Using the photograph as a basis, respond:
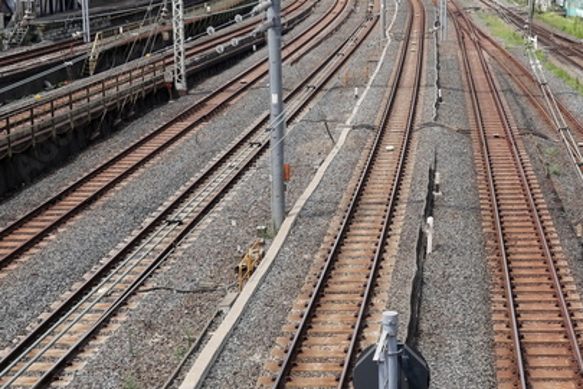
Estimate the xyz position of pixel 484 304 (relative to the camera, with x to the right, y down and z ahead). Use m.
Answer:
(2.44, 1.39, 12.40)

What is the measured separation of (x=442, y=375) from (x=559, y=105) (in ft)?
61.6

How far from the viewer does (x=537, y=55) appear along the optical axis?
38889 mm

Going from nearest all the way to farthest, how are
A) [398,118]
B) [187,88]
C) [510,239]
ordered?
1. [510,239]
2. [398,118]
3. [187,88]

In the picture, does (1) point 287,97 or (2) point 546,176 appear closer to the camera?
(2) point 546,176

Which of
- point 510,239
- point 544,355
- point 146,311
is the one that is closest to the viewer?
point 544,355

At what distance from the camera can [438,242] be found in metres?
15.1

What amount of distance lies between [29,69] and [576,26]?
33407 millimetres

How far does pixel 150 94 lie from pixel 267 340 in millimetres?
16619

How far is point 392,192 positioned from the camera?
17518 mm

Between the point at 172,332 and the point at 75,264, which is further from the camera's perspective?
the point at 75,264

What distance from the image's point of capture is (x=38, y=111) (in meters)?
20.6

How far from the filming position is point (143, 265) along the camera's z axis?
1444cm

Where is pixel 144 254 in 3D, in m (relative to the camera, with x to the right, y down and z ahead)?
(-2.12, 0.87, 15.00)

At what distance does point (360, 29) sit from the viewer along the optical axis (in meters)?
48.8

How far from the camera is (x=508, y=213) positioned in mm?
16451

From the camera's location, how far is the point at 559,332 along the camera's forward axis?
11.4 m

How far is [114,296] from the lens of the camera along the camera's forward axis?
13.3 metres

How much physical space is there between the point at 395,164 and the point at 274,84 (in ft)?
16.3

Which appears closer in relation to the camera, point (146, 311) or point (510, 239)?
point (146, 311)

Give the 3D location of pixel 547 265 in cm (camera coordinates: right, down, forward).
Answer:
(357, 100, 1358)

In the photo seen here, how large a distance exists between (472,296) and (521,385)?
9.65ft

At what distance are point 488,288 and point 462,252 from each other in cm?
164
